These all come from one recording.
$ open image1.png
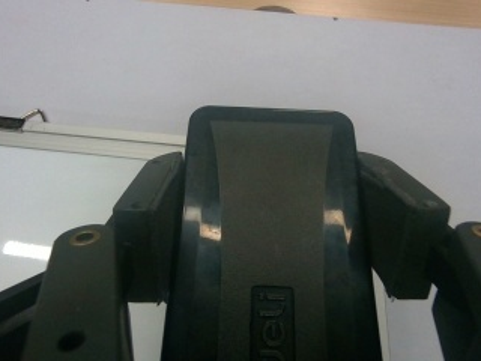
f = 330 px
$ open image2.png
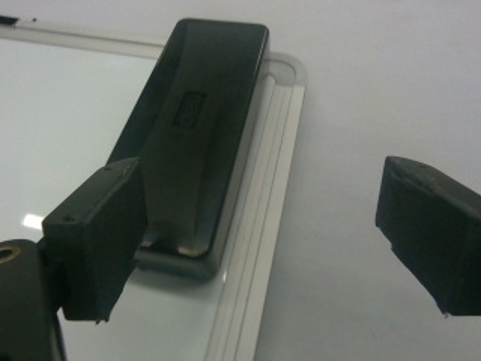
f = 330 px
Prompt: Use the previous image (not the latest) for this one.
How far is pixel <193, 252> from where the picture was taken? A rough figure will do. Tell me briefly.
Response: The distance from the camera to pixel <193, 252> is 0.08 meters.

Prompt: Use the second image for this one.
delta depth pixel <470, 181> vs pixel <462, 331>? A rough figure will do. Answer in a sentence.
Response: Subtracting the depth of pixel <462, 331> from that of pixel <470, 181> gives 0.04 meters.

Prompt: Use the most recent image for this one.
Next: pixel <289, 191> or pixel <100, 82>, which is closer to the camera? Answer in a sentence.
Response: When pixel <289, 191> and pixel <100, 82> are compared by distance to the camera, the closer is pixel <289, 191>.

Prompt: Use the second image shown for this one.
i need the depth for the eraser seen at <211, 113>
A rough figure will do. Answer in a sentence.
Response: Relative to the camera, the eraser seen at <211, 113> sits at a depth of 0.14 meters.

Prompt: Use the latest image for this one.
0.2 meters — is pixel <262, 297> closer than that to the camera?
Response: Yes

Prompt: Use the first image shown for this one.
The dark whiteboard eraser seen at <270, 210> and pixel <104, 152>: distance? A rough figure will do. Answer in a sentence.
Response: From the dark whiteboard eraser seen at <270, 210> to pixel <104, 152> it is 0.13 meters.

